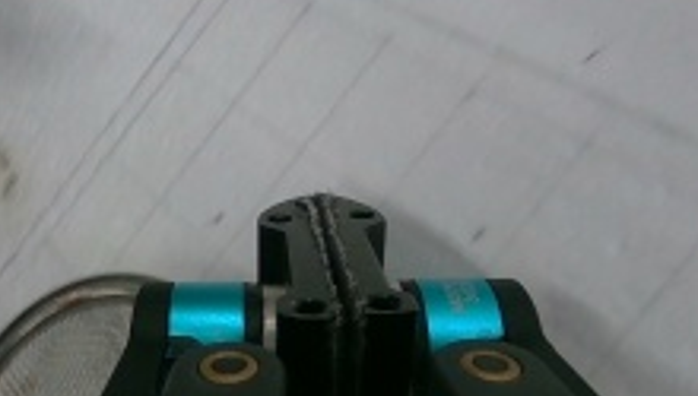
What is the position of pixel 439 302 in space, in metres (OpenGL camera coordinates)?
(0.010, -0.012, -0.079)

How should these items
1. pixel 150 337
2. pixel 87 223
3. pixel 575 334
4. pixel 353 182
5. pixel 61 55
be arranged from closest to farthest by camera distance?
pixel 150 337 < pixel 575 334 < pixel 353 182 < pixel 87 223 < pixel 61 55

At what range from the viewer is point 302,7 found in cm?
13.7

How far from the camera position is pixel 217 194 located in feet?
0.42

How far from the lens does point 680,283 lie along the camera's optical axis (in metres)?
0.09

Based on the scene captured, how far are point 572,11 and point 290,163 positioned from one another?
0.168 ft

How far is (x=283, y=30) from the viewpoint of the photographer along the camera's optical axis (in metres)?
0.14

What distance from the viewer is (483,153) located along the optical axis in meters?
0.11

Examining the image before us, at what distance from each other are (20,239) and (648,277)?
4.82 inches

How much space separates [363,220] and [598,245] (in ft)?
0.11

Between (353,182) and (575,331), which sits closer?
(575,331)

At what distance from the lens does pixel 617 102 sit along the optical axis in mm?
106

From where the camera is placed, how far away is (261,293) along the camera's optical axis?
78 millimetres

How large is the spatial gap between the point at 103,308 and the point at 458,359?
0.07 meters

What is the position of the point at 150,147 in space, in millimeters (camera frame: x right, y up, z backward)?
(-41, 11, -140)

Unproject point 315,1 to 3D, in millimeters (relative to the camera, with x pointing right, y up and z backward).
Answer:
(-7, 38, -136)

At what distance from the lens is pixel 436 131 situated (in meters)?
0.12

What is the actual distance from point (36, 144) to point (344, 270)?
107 mm

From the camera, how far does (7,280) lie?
0.468ft

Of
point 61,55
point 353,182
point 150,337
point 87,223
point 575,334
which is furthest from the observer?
point 61,55

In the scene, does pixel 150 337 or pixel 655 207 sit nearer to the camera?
pixel 150 337

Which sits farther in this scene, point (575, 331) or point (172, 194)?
point (172, 194)

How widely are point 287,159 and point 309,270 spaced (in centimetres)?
4.8
